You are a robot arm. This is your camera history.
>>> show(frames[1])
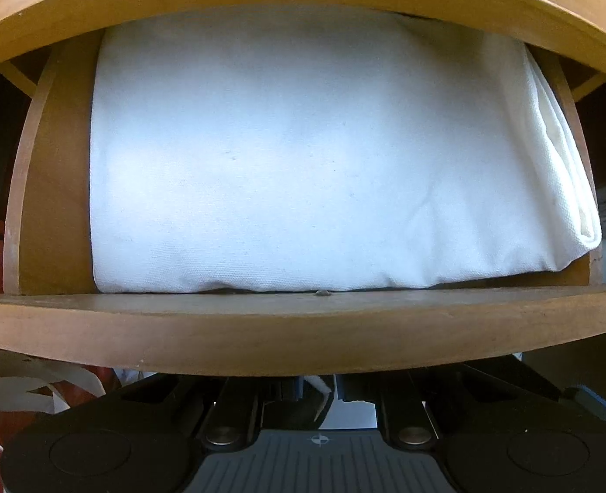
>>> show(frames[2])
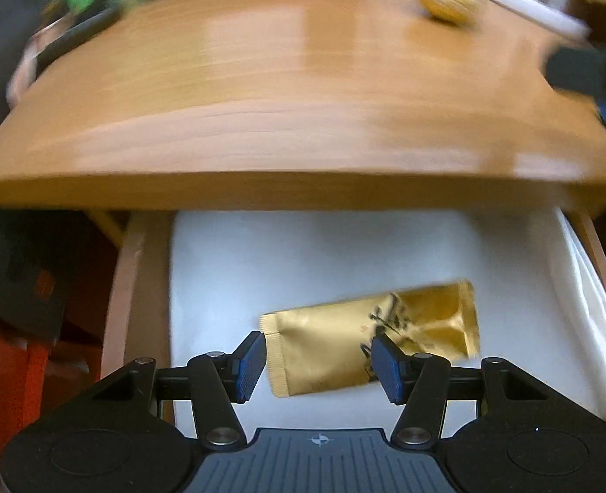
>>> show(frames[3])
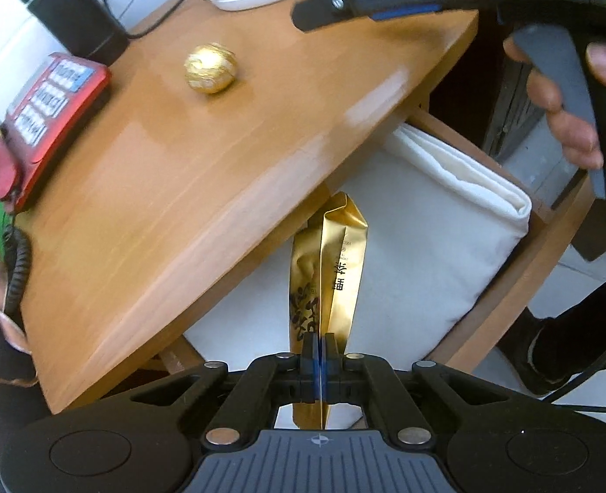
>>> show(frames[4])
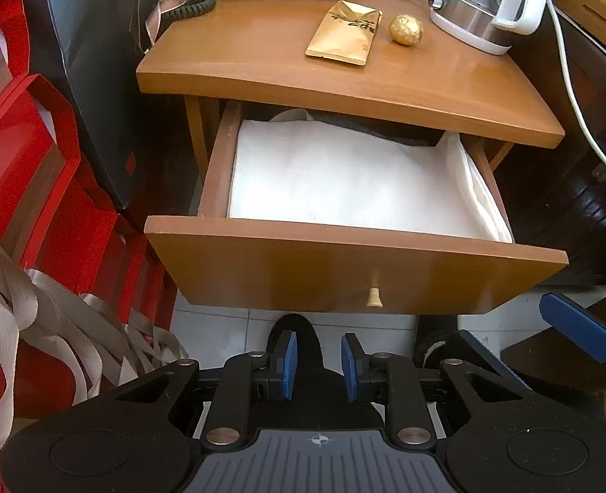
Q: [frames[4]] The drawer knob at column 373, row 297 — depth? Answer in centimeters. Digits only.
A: 28.6
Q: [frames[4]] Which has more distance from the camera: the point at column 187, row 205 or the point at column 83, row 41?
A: point at column 187, row 205
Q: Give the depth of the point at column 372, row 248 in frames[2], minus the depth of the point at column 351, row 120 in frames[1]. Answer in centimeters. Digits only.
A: 13.4
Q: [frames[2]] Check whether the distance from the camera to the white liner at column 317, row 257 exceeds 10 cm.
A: yes
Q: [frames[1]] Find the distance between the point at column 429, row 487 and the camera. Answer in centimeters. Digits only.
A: 4.4
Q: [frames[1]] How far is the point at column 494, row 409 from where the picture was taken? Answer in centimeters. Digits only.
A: 6.1
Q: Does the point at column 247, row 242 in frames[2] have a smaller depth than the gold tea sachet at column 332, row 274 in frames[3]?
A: no
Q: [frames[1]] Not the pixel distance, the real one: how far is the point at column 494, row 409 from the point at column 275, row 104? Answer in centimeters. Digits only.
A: 10.5
